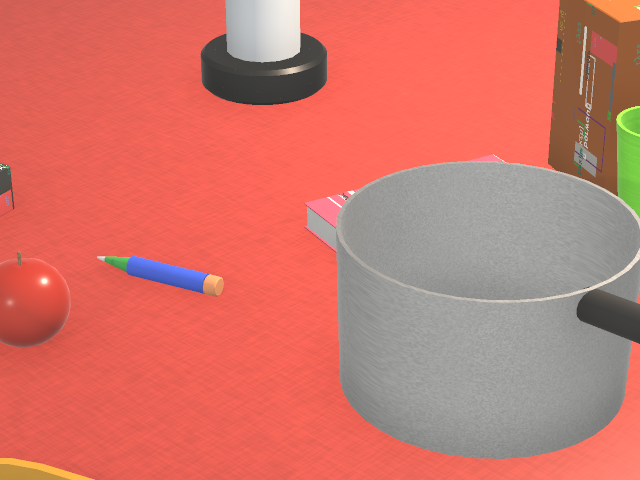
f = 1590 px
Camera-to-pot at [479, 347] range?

95.8 cm

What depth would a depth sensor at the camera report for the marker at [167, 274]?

118.6 cm

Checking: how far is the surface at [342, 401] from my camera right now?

105.5 cm

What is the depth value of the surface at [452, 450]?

99.9 cm

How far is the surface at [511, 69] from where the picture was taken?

158.3 cm

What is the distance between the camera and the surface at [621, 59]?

124.6 cm

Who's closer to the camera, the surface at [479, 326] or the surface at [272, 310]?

The surface at [479, 326]

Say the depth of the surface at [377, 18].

171.6 cm

